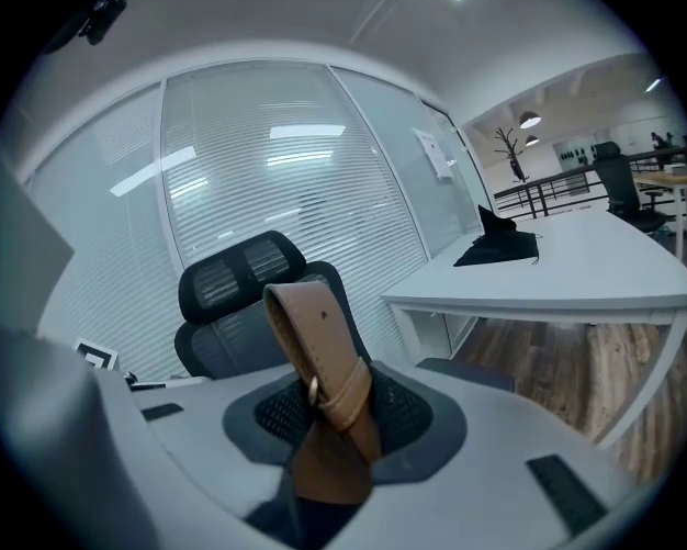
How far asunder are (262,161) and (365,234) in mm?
532

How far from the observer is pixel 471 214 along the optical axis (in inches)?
50.65

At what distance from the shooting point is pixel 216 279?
0.392 metres

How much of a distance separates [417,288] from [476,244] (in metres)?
0.442

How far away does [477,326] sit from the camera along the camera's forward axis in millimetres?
1174

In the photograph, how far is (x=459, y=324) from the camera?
1099 millimetres

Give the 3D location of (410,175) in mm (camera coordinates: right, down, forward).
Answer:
(425, -633, 915)

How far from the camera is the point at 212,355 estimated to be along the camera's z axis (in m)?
0.362

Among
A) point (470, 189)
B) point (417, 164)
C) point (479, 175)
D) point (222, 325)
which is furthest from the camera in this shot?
point (479, 175)

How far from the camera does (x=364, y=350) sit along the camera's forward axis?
474 mm

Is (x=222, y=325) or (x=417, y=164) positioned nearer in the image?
(x=222, y=325)

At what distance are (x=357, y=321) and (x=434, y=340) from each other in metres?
0.597

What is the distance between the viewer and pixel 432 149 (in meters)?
1.083

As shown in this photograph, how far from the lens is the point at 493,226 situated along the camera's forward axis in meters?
0.613

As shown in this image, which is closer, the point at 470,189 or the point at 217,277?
the point at 217,277

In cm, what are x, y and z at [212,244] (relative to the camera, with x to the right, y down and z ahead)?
(-43.7, -10.3, 46.7)

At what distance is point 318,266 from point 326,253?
0.138 m

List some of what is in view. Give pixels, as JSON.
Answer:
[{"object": "buckled strap", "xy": [326, 362]}]
